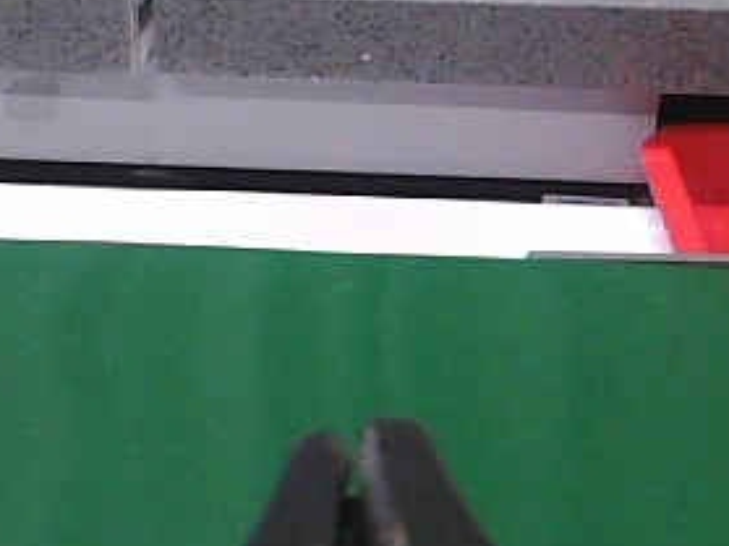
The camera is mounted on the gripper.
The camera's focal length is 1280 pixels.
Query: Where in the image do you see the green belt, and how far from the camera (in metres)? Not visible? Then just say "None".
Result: x=147, y=395, 0.32 m
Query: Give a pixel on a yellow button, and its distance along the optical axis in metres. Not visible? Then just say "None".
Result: None
